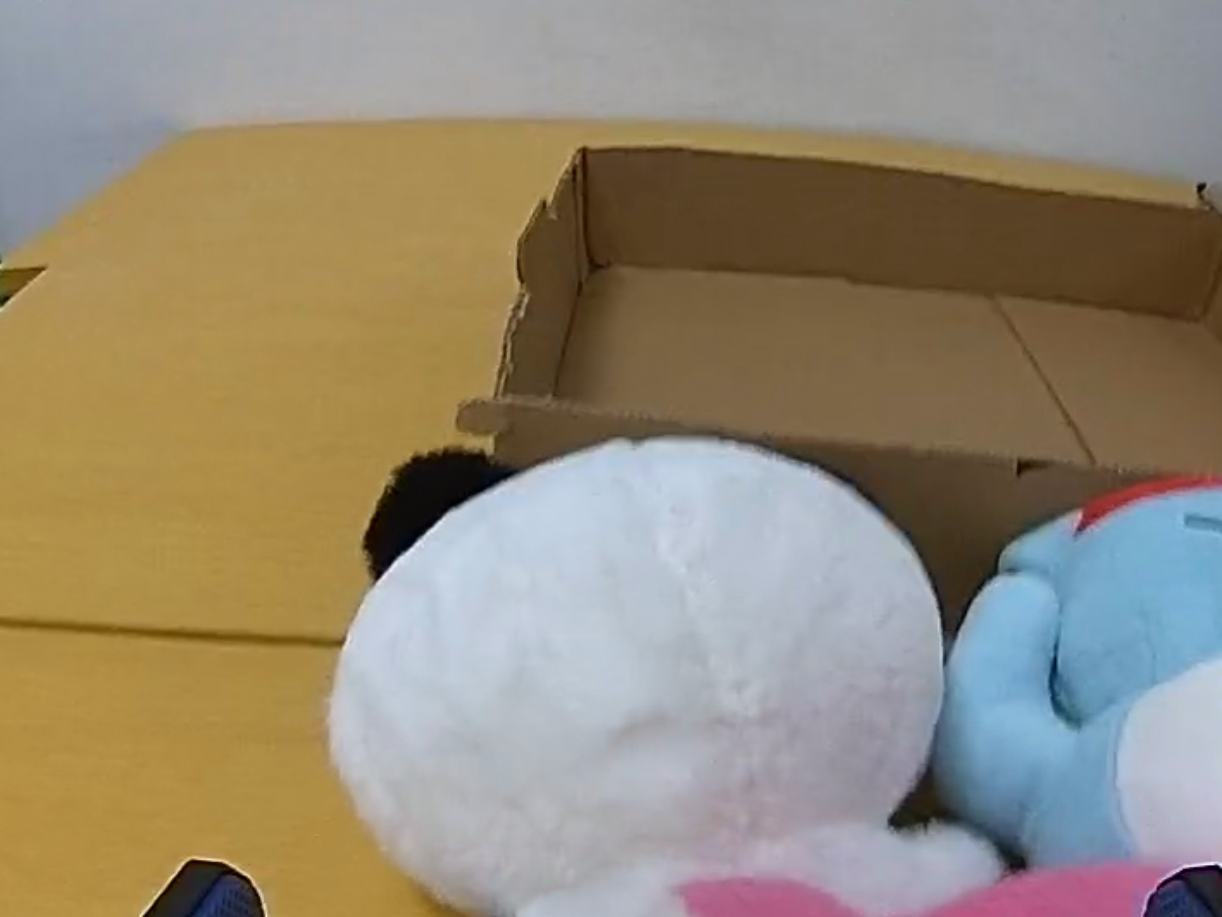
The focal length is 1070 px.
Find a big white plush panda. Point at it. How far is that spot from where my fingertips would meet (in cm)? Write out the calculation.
Where the fingertips would meet: pixel (708, 836), depth ≈ 13.1 cm
Big white plush panda: pixel (628, 667), depth ≈ 22.5 cm
Forward = object depth - fingertip depth = 22.5 - 13.1 = 9.4 cm
Right of the fingertips ≈ -1.7 cm
Down from the fingertips ≈ -1.2 cm
Distance = sqrt(forward^2 + right^2 + down^2) = sqrt(9.4^2 + (-1.7)^2 + (-1.2)^2) = 9.6 cm
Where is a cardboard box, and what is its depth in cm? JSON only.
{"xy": [991, 357], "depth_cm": 60.0}
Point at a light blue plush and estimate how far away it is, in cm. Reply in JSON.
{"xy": [1078, 621], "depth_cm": 30.3}
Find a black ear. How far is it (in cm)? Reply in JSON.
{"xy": [436, 481], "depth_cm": 29.6}
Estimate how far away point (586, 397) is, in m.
0.518
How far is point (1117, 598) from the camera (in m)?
0.294
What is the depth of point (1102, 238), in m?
0.654
